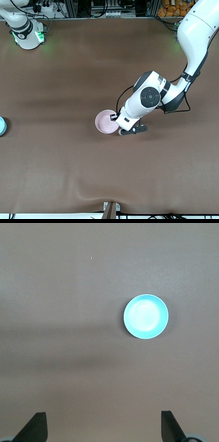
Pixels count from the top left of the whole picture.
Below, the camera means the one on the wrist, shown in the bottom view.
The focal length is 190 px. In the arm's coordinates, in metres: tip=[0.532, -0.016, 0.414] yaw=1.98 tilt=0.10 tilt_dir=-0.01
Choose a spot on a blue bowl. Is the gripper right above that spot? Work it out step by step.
Blue bowl: at (146, 316)
Where the gripper would land: (117, 335)
Error right in the picture ≈ 0.083 m
Error up in the picture ≈ 0.055 m
Picture right, in the arm's axes = (cos(yaw), sin(yaw)) = (cos(1.98), sin(1.98)) = (-0.398, 0.917)
Picture up, in the arm's axes = (-sin(yaw), cos(yaw)) = (-0.917, -0.398)
Move = error right × picture right + error up × picture up = 0.083 × (-0.398, 0.917) + 0.055 × (-0.917, -0.398) = (-0.083, 0.054) m
New position = tip + move = (0.532, -0.016) + (-0.083, 0.054) = (0.449, 0.038) m
Length of the move = √((-0.083)² + 0.054²) = 0.099 m
Lined up (within 0.02 m)? 0.099 ≥ 0.02, so no
